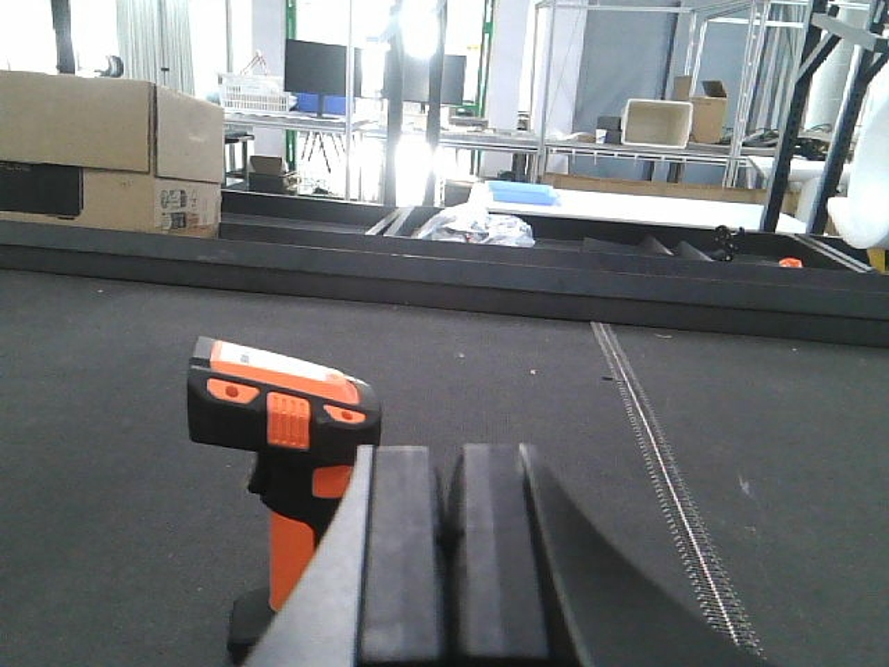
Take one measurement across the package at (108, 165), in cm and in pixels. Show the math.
Actual size ≈ 21.8 cm
Opposite edges: (104, 227), (114, 80)
Apparent size = √((114 − 104)² + (227 − 80)²) = 147 px
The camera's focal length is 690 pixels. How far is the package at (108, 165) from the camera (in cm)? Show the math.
Distance = focal length × actual size / apparent size = 690 × 21.8 / 147 = 102.3 cm
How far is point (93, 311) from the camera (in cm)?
93.0
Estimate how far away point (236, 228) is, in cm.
133.9
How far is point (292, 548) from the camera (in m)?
0.388
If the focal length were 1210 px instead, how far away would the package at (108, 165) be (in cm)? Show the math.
Distance = focal length × actual size / apparent size = 1210 × 21.8 / 147 = 179.4 cm
